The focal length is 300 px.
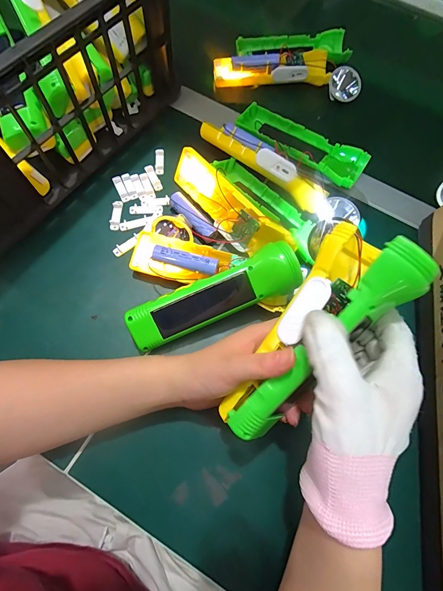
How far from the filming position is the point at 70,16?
0.775ft

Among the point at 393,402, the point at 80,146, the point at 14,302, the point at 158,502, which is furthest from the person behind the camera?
the point at 80,146

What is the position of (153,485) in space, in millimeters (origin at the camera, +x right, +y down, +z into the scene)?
(-57, 160, 249)

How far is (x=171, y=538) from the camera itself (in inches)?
9.37

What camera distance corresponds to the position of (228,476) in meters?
0.25

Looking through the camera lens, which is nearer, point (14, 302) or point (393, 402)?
point (393, 402)

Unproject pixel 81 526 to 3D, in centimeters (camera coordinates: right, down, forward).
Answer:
(-16.1, 26.6, 34.1)

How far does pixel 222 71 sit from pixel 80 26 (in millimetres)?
222

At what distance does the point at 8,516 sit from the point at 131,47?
1.705 feet

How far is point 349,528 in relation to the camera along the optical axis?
0.503 ft

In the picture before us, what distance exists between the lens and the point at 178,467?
10.04 inches

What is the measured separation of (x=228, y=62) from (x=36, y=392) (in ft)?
1.52

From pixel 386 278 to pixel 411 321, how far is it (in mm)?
172

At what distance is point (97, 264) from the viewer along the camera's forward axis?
31.7 centimetres

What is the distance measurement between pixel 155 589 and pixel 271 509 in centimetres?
19.1

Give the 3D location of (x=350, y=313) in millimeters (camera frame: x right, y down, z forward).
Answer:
(79, 11, 181)

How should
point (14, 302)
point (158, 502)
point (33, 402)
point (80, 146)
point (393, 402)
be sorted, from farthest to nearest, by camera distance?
1. point (80, 146)
2. point (14, 302)
3. point (158, 502)
4. point (33, 402)
5. point (393, 402)

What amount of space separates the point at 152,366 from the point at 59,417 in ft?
0.25

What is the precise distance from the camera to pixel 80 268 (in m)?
0.32

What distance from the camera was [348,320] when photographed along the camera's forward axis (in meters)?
0.18

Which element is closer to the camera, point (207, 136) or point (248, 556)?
point (248, 556)

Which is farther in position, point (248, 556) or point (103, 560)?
point (103, 560)

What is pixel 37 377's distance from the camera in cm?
22.6
